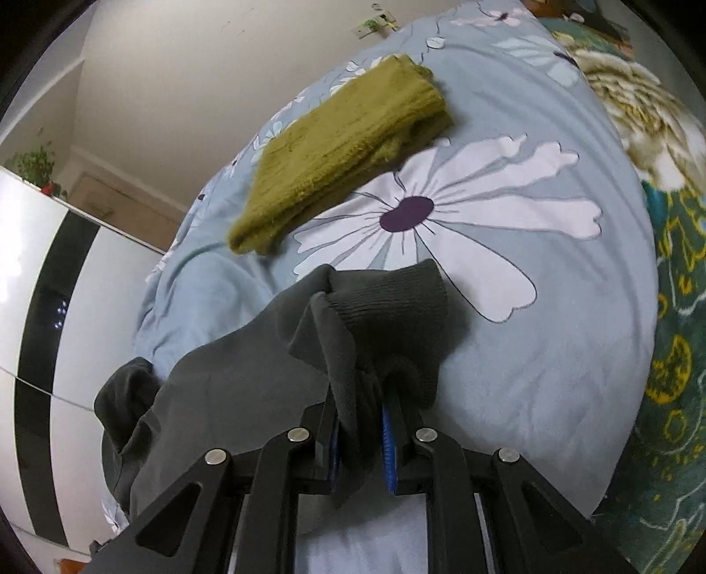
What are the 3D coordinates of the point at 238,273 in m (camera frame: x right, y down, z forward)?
(-0.134, -0.040, 0.287)

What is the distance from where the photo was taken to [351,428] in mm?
87

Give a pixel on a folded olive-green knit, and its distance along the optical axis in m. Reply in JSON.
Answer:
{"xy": [349, 146], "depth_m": 0.196}

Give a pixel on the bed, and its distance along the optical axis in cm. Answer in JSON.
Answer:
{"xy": [552, 345], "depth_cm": 9.0}

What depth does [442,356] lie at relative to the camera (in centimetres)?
12.4

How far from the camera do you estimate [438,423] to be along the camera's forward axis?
115 mm

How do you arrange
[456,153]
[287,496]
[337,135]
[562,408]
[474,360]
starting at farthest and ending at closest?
1. [337,135]
2. [456,153]
3. [474,360]
4. [562,408]
5. [287,496]

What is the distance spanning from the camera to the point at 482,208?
0.437 feet

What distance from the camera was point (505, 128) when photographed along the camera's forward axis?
0.14 meters

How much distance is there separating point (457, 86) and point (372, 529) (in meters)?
0.35

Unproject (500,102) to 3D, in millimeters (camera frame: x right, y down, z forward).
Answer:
(112, -160, 144)

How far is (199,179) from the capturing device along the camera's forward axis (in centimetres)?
204.2

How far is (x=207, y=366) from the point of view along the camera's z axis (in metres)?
0.20

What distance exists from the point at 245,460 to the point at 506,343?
4.33 inches

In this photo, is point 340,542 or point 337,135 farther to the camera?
point 337,135

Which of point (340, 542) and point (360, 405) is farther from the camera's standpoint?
point (340, 542)

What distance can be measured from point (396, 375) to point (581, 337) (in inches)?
3.15

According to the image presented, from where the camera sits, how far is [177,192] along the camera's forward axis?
220.1 centimetres

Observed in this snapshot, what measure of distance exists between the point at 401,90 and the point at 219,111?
1981 millimetres
